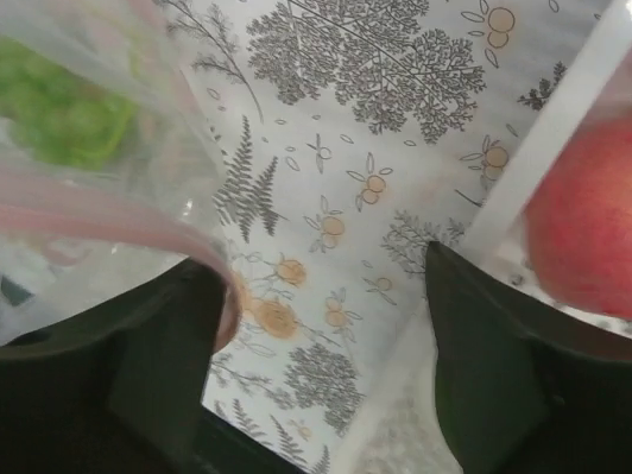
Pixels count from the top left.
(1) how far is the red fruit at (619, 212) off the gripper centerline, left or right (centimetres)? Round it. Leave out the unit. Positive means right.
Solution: 9
